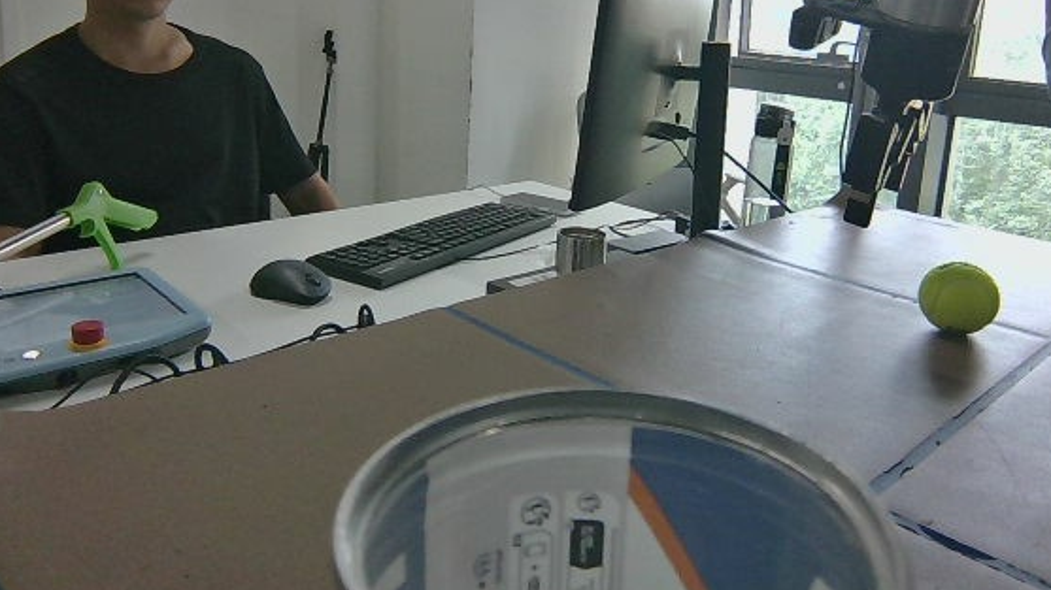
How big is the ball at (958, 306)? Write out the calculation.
Physical size ≈ 6.2 cm
Endpoints: (958, 262), (958, 332)
Apparent size = 332 - 262 = 70 px
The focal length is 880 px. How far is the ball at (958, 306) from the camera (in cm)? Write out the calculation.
Distance from the camera = focal length * physical size / apparent size = 880 * 6.2 / 70 = 77.9 cm
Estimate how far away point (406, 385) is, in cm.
64.2
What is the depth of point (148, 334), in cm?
88.6
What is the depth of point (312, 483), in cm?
50.6
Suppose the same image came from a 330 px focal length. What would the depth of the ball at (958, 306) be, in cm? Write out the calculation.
Distance from the camera = focal length * physical size / apparent size = 330 * 6.2 / 70 = 29.2 cm
